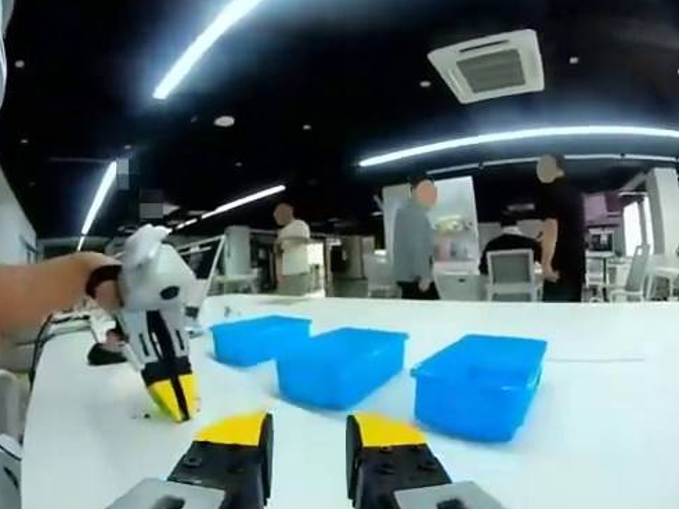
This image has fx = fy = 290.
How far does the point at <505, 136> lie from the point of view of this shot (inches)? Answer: 122.0
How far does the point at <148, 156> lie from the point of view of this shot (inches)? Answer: 131.2
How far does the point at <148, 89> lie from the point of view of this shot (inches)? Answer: 80.8
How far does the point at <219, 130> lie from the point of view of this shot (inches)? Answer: 123.0
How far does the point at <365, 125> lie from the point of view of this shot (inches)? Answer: 128.9
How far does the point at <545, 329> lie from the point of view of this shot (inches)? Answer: 20.2
